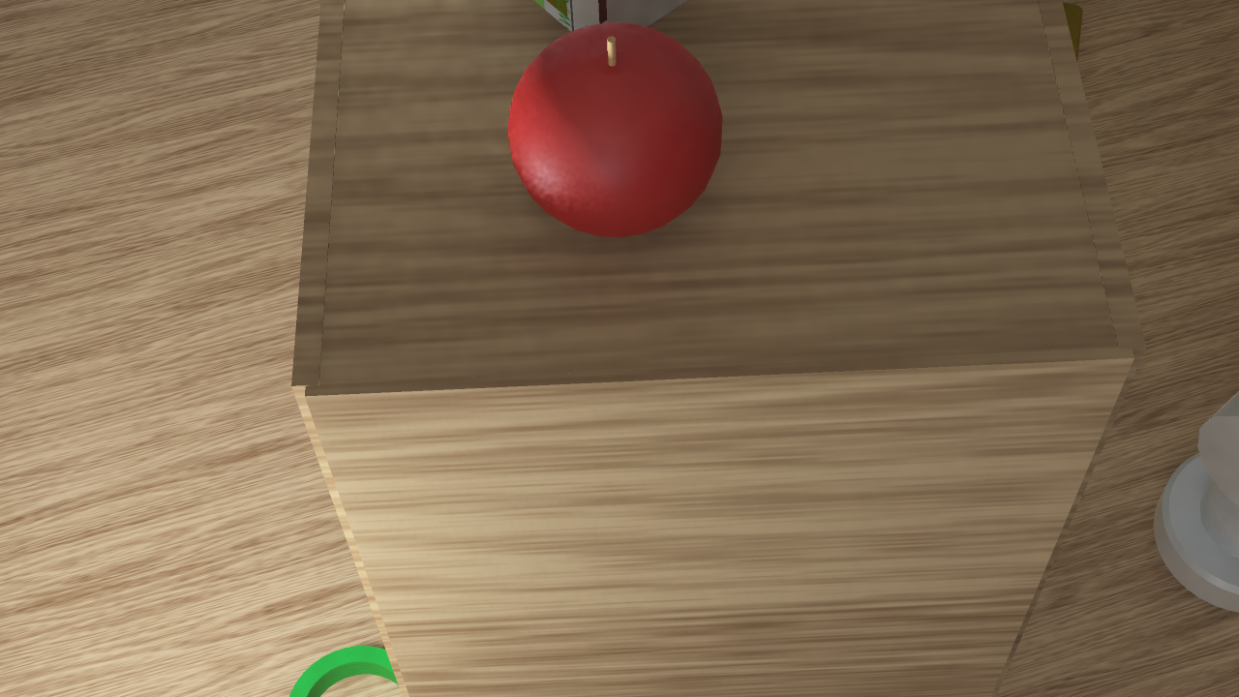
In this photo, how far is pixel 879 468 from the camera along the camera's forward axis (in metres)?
0.570

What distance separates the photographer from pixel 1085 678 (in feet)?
4.015

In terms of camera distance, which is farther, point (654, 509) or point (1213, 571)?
point (1213, 571)

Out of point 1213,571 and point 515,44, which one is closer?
point 515,44

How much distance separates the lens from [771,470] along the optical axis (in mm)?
569

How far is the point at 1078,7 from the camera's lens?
1.557 m

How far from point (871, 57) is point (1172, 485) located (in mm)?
779

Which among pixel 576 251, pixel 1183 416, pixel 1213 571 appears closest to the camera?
pixel 576 251

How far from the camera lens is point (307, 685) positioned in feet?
3.971

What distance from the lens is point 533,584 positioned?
2.087ft

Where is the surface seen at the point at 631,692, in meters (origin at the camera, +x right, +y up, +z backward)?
(0.005, -0.147, -0.730)

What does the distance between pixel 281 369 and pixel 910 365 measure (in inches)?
36.88

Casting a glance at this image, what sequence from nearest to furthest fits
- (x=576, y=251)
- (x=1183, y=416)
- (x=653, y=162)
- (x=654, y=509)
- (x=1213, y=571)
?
(x=653, y=162) → (x=576, y=251) → (x=654, y=509) → (x=1213, y=571) → (x=1183, y=416)

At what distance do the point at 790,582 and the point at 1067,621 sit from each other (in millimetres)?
668

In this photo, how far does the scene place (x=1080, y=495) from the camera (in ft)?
1.968

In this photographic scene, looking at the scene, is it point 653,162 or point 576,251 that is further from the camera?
point 576,251

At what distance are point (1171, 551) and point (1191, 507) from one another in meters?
0.036

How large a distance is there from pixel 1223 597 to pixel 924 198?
79.2 cm

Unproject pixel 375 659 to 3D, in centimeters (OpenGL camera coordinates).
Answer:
(-17.4, -22.1, -122.0)

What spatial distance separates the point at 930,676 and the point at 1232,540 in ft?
1.901

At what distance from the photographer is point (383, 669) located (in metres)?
1.222

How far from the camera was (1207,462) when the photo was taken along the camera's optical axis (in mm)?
1159

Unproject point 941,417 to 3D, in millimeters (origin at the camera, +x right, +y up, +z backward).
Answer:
(102, -22, -544)
